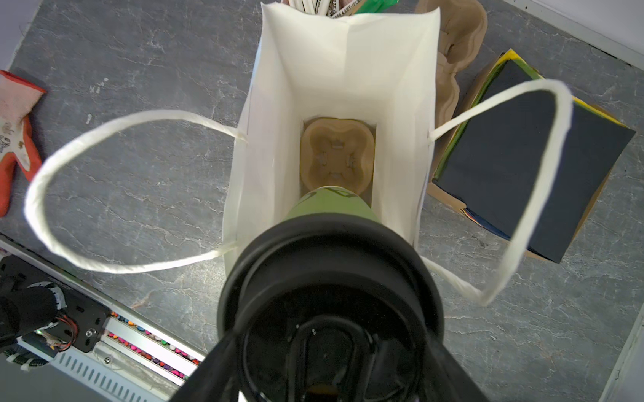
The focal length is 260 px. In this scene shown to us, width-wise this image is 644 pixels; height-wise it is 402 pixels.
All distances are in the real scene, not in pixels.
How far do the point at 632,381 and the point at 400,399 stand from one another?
0.585 m

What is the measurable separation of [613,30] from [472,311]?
0.494 meters

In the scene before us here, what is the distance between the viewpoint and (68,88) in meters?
0.446

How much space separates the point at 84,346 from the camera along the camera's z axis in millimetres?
427

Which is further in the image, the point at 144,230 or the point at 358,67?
the point at 144,230

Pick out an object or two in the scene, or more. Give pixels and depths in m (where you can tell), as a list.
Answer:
- takeout coffee (328, 205)
- black lid (328, 262)
- brown pulp cup carrier (337, 152): 0.393 m

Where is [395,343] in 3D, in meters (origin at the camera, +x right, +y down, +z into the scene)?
(0.025, 0.045, 0.086)

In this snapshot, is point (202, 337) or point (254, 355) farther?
point (202, 337)

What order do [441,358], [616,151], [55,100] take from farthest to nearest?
[55,100] → [616,151] → [441,358]

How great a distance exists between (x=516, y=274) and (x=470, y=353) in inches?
5.46

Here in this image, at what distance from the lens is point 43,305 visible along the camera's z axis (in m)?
0.397

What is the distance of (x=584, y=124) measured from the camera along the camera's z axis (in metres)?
0.352

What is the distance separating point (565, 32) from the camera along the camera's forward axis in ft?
1.346

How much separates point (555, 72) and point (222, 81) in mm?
548

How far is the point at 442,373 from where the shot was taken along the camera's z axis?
7.0cm

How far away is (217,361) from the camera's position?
75 millimetres

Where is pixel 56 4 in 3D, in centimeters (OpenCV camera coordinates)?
(-46.0, -31.9, 45.1)

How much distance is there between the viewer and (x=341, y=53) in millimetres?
182
